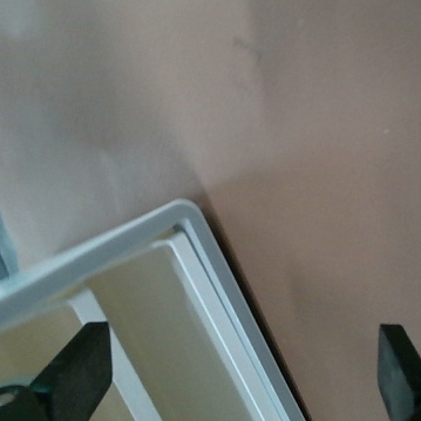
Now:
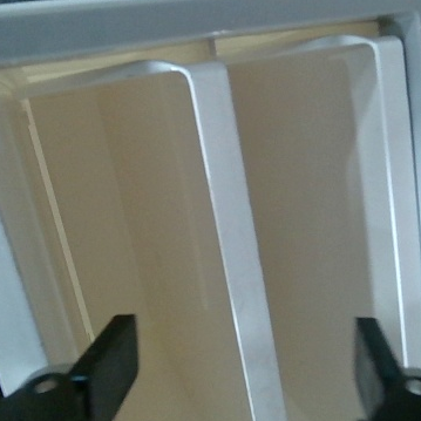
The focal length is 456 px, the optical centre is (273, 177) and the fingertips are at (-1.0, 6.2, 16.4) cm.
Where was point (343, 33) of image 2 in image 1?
[151, 241]
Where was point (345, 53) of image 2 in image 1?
[157, 250]
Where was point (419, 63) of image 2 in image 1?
[198, 242]
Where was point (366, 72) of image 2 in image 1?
[172, 255]
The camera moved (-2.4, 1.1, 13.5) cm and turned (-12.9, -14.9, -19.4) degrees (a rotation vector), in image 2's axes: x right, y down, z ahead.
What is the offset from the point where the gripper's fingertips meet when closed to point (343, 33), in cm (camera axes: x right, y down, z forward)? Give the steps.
Match in image 1: (151, 241)
Lens distortion: small
With the camera's turn undone = (151, 241) rotated by (12.9, 14.9, 19.4) degrees = (274, 116)
Disparity in y = 116 - 33 = 83 px
Pixels from centre = 116 - 177 = -61 px
Depth = (focal length · move down - pixels from centre · move ahead) / disparity = (456 · 1.1 - (-61) · 13.5) / 83 = (501.6 - (-823.5)) / 83 = 1325.1 / 83 = 16.0 cm
Right of the camera = (x - centre x) · depth / focal length = (343 - 273) · 16.0 / 456 = 2.5 cm
Down from the camera = (y - centre y) · depth / focal length = (33 - 177) · 16.0 / 456 = -5.1 cm
From the fingertips = (right, down, depth) - fingertips = (2.5, -5.1, 16.0) - (-1.0, 6.2, 16.4) = (3.5, -11.3, -0.4) cm
Is that point where the fingertips would close? no
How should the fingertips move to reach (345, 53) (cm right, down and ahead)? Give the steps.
Match in image 1: (157, 250)
Lens distortion: small
With the camera's turn undone = (157, 250) rotated by (12.9, 14.9, 19.4) degrees = (277, 126)
Disparity in y = 126 - 53 = 73 px
Pixels from centre = 126 - 177 = -51 px
Depth = (focal length · move down - pixels from centre · move ahead) / disparity = (456 · 1.1 - (-51) · 13.5) / 73 = (501.6 - (-688.5)) / 73 = 1190.1 / 73 = 16.3 cm
Right of the camera = (x - centre x) · depth / focal length = (345 - 273) · 16.3 / 456 = 2.6 cm
Down from the camera = (y - centre y) · depth / focal length = (53 - 177) · 16.3 / 456 = -4.4 cm
From the fingertips = (right, down, depth) - fingertips = (2.6, -4.4, 16.3) - (-1.0, 6.2, 16.4) = (3.6, -10.6, -0.1) cm
Is that point where the fingertips would close? no
